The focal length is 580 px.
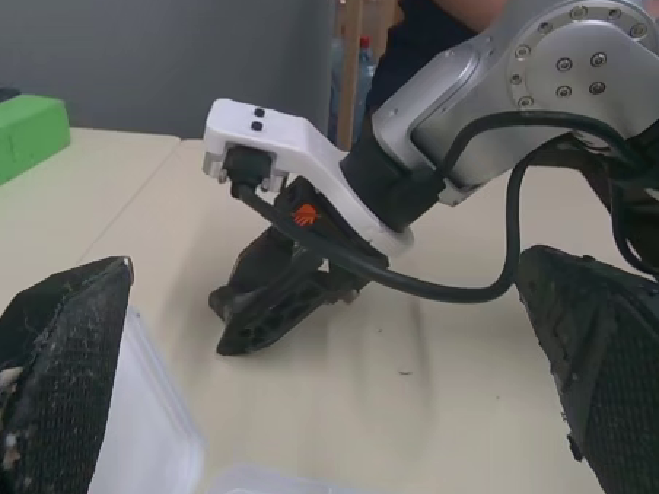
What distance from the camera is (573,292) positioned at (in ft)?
0.294

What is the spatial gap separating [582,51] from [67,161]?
47.0cm

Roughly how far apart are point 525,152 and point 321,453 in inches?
6.36

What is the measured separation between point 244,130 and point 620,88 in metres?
0.152

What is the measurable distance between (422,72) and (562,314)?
19.2 cm

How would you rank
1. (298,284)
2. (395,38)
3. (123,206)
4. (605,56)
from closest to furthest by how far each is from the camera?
(605,56), (298,284), (123,206), (395,38)

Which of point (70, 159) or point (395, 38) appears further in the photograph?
point (395, 38)

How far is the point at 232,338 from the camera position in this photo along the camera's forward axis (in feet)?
0.999

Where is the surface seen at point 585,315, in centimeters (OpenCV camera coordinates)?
(3.7, 1.0, 8.6)

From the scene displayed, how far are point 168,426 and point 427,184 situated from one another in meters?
0.149

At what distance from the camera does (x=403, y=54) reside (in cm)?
73.8

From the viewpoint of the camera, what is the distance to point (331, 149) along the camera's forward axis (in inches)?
10.80

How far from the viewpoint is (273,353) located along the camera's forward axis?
31.6 cm

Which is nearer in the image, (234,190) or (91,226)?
(234,190)

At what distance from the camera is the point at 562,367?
9.3cm

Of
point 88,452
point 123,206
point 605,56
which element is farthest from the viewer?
point 123,206

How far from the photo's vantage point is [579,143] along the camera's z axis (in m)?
0.259

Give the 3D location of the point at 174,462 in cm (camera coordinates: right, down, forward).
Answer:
(-6.1, 8.5, 22.6)

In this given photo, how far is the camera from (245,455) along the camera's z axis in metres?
0.260

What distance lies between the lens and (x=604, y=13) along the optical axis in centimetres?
21.7

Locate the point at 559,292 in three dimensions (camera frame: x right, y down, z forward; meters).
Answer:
(0.036, 0.007, 0.094)

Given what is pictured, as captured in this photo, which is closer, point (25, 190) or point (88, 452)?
point (88, 452)
